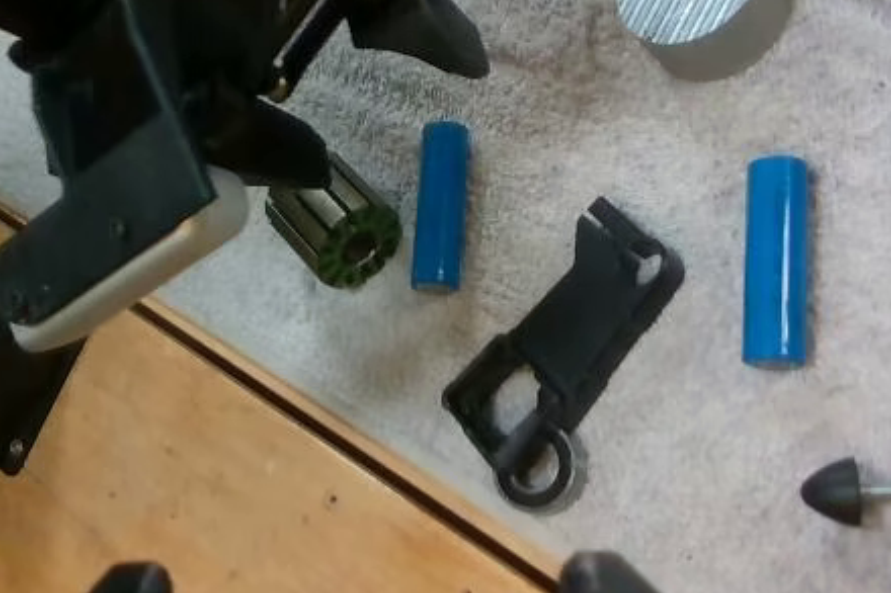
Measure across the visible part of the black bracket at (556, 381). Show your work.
Actual size ~ 9.3 cm
Opposite edges: (490, 467), (663, 245)
Size in the image = sqrt((663 - 490)**2 + (467 - 245)**2) = 281 px
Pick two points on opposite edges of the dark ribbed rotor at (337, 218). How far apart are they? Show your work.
Actual size ~ 3.9 cm
Opposite edges: (298, 254), (372, 188)
Size in the image = sqrt((372 - 298)**2 + (254 - 188)**2) = 99 px
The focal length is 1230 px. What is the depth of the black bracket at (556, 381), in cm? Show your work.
Depth = focal length * actual size / size in the image = 1230 * 9.3 / 281 = 40.7 cm
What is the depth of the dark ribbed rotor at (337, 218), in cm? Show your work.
Depth = focal length * actual size / size in the image = 1230 * 3.9 / 99 = 48.5 cm
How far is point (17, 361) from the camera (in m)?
0.580
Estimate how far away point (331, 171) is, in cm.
47.8
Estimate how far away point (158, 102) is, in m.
0.314
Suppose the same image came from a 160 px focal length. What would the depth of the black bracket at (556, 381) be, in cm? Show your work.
Depth = focal length * actual size / size in the image = 160 * 9.3 / 281 = 5.3 cm
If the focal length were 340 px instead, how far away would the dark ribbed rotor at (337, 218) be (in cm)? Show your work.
Depth = focal length * actual size / size in the image = 340 * 3.9 / 99 = 13.4 cm
